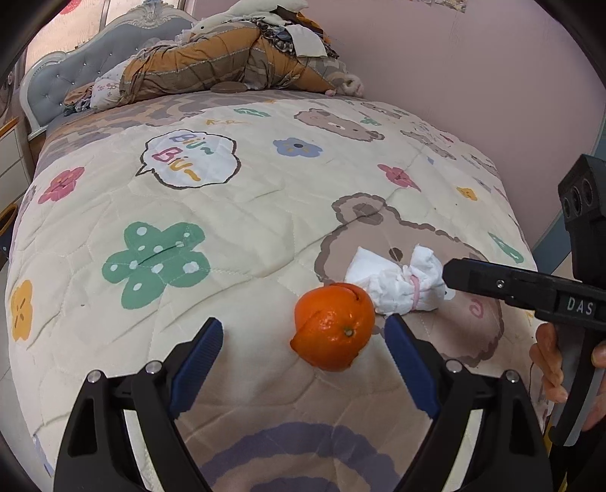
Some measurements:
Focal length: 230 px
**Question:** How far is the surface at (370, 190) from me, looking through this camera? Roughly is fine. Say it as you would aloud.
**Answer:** Two hundred eighty-nine millimetres.

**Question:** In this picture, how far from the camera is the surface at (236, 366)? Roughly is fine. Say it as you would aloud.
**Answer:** One hundred sixteen millimetres.

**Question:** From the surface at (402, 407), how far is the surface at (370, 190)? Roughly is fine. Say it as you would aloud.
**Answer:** Two hundred fifty-three millimetres.

